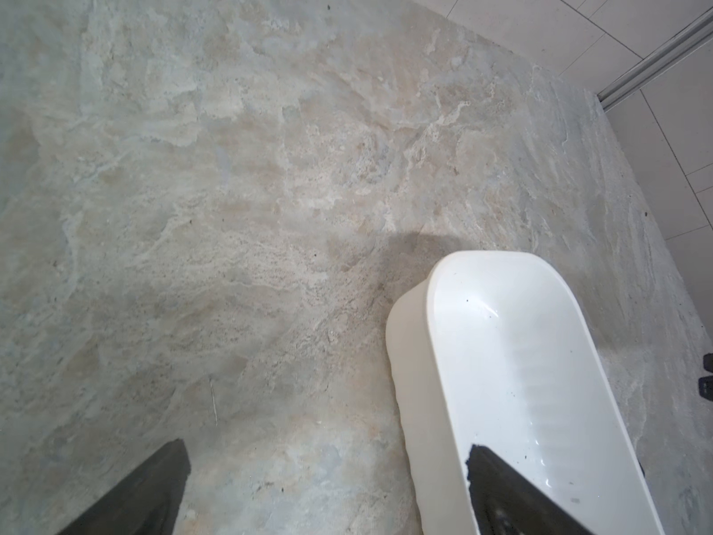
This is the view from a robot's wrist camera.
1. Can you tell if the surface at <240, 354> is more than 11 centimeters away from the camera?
Yes
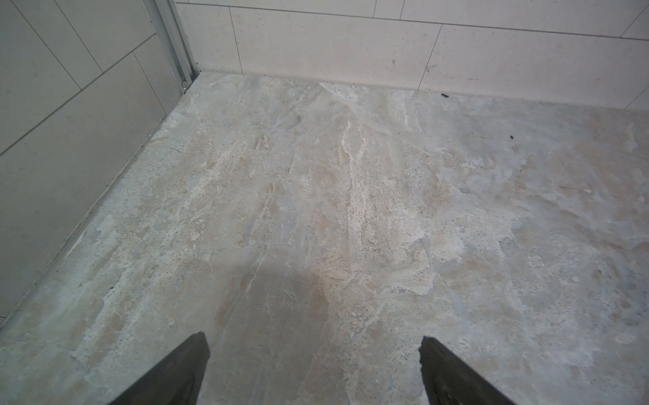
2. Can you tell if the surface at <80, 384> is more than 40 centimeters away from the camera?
No
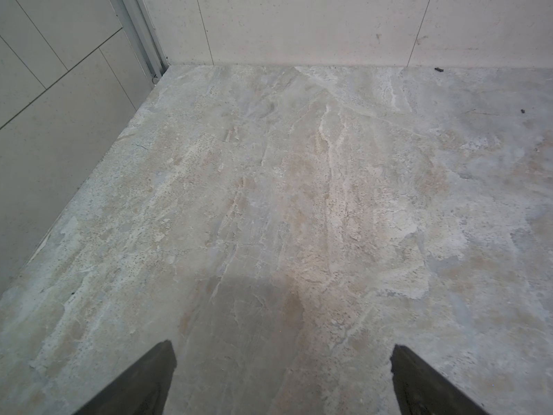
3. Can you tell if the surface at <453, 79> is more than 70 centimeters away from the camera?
No
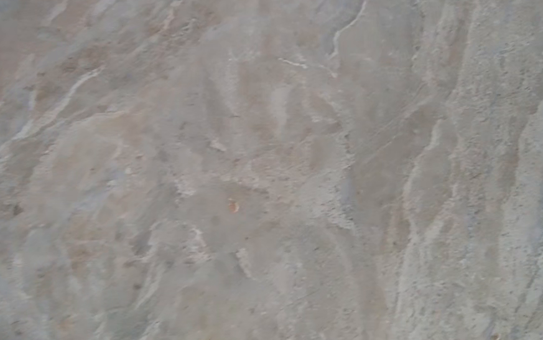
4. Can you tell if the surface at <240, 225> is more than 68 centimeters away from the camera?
No
